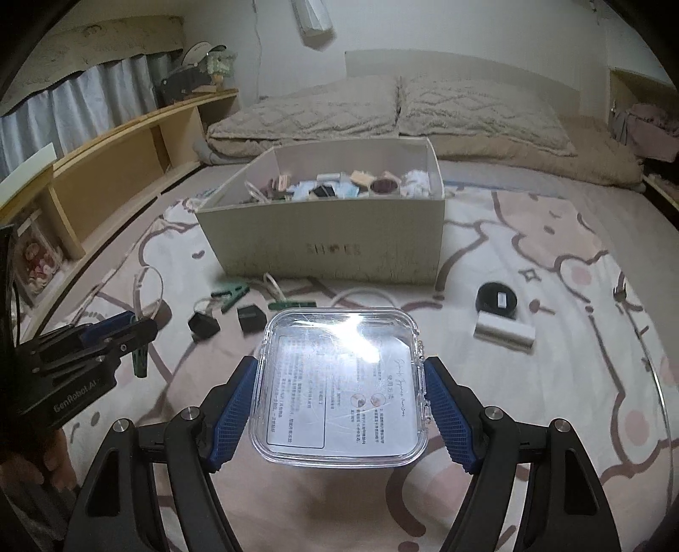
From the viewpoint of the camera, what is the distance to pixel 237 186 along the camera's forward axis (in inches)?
14.65

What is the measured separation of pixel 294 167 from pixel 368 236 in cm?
31.3

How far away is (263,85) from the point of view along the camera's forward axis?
0.932 meters

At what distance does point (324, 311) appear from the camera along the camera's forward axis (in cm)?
12.7

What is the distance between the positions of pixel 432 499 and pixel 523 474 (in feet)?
0.250

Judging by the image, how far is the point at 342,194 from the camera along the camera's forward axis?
343 mm

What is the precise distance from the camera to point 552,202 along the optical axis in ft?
1.235

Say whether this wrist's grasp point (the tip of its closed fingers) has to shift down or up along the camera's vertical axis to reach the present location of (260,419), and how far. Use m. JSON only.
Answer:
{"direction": "down", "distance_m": 0.018}

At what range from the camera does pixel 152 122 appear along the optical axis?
675mm

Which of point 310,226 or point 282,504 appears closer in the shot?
point 282,504

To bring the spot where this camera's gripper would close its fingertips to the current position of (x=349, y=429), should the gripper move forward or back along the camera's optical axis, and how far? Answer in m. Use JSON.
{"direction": "back", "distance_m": 0.033}

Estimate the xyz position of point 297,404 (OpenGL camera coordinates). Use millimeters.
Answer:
(-19, -48, -103)

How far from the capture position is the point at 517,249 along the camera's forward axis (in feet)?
1.043

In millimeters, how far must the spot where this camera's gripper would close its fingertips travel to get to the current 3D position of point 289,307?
158

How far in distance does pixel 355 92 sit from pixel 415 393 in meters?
0.997

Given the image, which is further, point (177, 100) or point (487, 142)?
point (177, 100)

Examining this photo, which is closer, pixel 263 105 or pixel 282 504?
pixel 282 504

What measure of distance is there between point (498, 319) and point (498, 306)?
0.074ft

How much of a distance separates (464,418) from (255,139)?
0.973m

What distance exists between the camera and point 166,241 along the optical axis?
436mm

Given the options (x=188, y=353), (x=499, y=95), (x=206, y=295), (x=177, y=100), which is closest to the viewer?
(x=188, y=353)

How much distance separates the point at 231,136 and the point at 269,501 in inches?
39.96

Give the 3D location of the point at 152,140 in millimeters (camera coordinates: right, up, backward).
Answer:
(-841, 670, -786)

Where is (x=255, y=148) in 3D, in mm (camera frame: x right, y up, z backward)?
(-301, 497, -778)

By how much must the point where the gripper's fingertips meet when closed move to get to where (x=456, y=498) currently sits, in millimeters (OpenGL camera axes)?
(81, -112, -1)

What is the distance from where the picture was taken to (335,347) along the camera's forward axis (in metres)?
0.118

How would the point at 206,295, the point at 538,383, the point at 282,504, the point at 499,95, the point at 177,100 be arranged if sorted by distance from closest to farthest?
the point at 282,504 → the point at 538,383 → the point at 206,295 → the point at 499,95 → the point at 177,100
